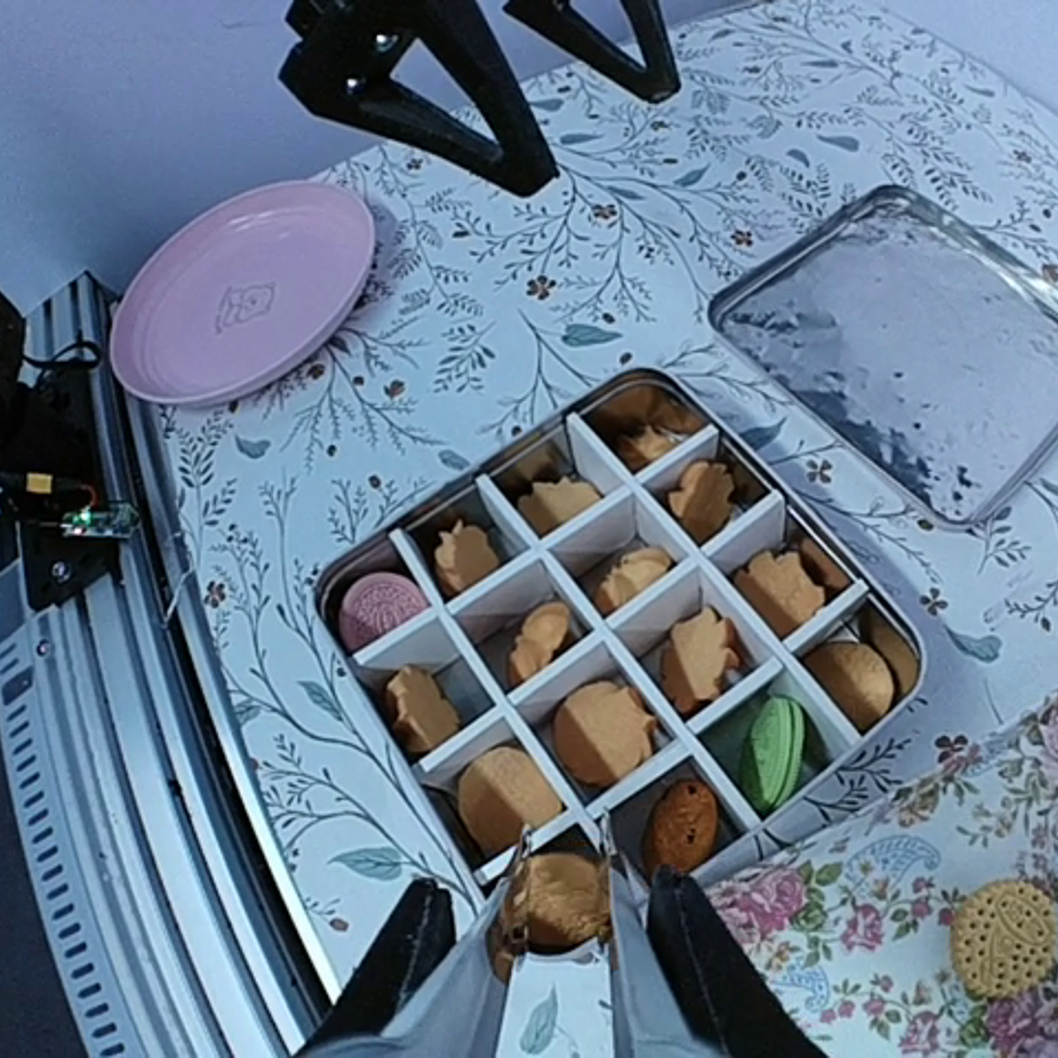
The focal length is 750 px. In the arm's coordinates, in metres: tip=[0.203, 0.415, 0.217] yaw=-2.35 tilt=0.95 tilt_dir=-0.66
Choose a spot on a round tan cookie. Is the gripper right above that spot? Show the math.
Round tan cookie: pixel (1003, 926)
Where the gripper would land: (641, 901)
Offset right in the picture ≈ 0.143 m
Offset up in the picture ≈ -0.030 m
Picture right, in the arm's axes = (cos(yaw), sin(yaw)) = (cos(-2.35), sin(-2.35)) = (-0.703, -0.711)
Picture up, in the arm's axes = (-sin(yaw), cos(yaw)) = (0.711, -0.703)
Move = offset right · picture right + offset up · picture up = 0.143 · (-0.703, -0.711) + (-0.030) · (0.711, -0.703) = (-0.122, -0.081) m
Target = tip + move = (0.203, 0.415) + (-0.122, -0.081) = (0.081, 0.334) m
Length of the move = √((-0.122)² + (-0.081)²) = 0.146 m
Lined up (within 0.02 m)? 0.146 ≥ 0.02, so no
